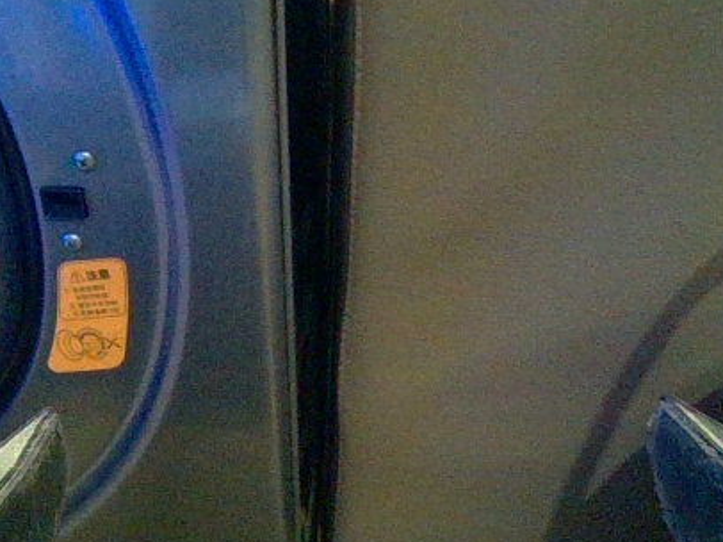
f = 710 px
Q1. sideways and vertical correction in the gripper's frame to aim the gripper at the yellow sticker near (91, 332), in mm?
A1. Move 96mm left and 120mm down.

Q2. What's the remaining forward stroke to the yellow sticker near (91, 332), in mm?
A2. The yellow sticker near (91, 332) is 188mm ahead.

